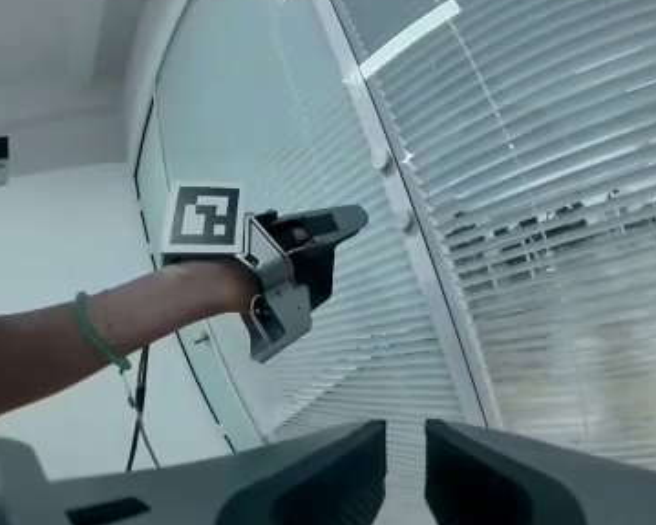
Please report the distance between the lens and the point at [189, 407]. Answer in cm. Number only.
197
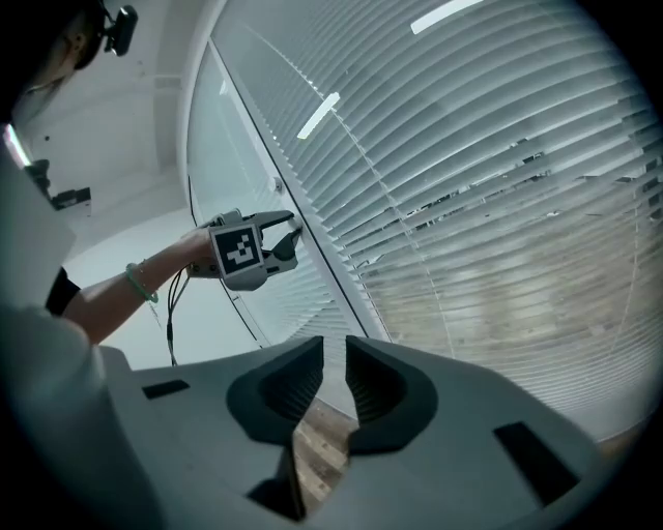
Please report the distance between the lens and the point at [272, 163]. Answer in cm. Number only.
30
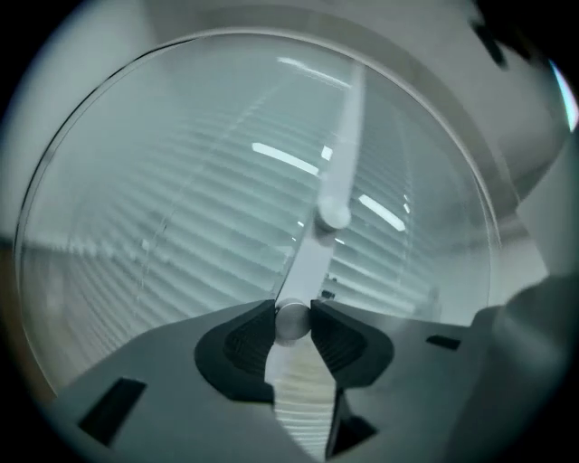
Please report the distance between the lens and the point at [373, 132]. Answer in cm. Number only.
21
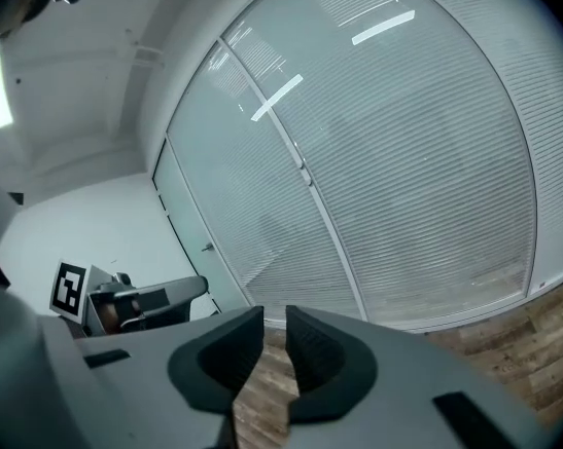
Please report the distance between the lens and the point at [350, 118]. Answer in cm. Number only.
64
